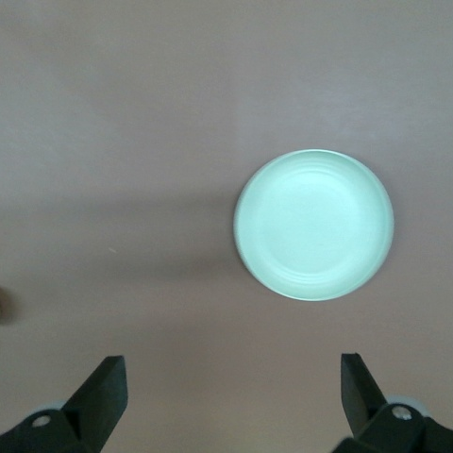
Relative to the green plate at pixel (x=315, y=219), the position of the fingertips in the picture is lower.
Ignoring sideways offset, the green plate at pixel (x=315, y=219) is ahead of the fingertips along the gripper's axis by 15 inches.
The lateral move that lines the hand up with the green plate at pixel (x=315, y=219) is 4 inches to the right.
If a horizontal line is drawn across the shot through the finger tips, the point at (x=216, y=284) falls above it.
